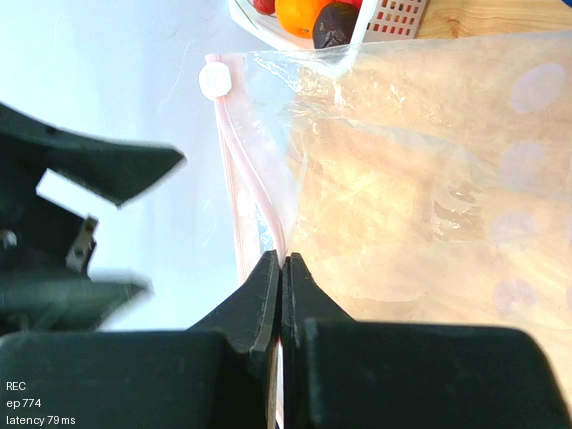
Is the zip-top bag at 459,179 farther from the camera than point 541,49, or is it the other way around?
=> The zip-top bag at 459,179
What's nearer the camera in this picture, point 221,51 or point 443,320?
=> Point 443,320
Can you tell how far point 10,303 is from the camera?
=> Around 18.4 centimetres
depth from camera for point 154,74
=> Around 58.2 centimetres
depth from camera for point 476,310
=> Around 37.4 centimetres
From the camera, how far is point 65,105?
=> Around 54.9 centimetres
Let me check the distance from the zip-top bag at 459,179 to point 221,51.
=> Around 42.3 centimetres
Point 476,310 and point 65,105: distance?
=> Around 59.2 centimetres
